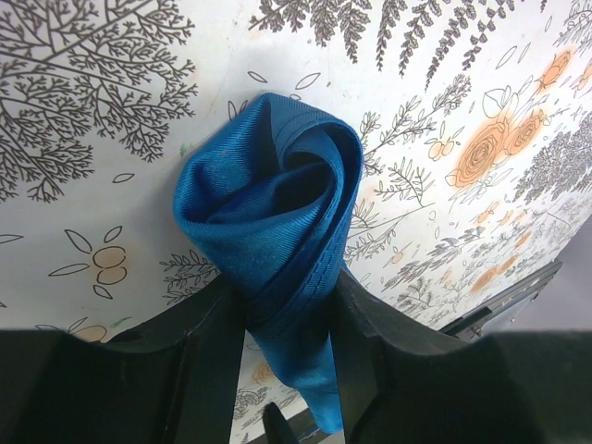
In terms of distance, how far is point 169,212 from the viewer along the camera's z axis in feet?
0.378

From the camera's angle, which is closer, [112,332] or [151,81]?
[151,81]

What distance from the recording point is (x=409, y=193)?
0.620ft

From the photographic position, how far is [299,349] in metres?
0.131

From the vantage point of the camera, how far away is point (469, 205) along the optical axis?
9.47 inches

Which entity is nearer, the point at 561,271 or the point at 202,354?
the point at 202,354

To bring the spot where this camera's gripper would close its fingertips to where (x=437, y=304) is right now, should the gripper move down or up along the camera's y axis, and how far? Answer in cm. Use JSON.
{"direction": "down", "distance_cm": 5.7}

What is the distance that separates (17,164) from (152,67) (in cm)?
3.9

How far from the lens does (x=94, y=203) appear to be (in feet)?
0.327

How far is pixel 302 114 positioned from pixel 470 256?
0.856 ft

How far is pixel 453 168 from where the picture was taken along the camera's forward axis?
199 millimetres

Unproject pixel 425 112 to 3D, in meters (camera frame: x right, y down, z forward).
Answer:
(0.059, -0.048, 0.155)

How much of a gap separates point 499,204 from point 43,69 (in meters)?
0.288

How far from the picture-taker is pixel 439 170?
0.191 m

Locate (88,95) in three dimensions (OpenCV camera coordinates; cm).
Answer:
(-4.6, -3.0, 8.3)

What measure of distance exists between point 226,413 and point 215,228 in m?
0.052

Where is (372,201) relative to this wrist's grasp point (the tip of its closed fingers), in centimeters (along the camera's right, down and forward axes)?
(4.1, -3.0, 2.4)

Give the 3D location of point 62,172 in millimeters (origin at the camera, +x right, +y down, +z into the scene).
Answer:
(-57, -13, 90)

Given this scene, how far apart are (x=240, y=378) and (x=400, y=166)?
149 mm

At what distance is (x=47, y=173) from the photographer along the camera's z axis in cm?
8.9

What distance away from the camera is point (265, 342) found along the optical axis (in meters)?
0.129

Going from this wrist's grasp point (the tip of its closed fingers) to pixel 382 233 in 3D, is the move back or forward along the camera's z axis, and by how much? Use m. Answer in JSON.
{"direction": "forward", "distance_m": 0.049}

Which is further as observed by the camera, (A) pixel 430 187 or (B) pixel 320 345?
(A) pixel 430 187

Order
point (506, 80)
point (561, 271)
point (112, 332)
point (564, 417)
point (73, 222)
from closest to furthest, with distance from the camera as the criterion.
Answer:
1. point (564, 417)
2. point (73, 222)
3. point (112, 332)
4. point (506, 80)
5. point (561, 271)

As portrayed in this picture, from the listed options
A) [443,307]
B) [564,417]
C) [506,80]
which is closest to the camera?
[564,417]

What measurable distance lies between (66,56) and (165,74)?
0.021 m

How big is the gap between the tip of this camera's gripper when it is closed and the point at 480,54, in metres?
0.122
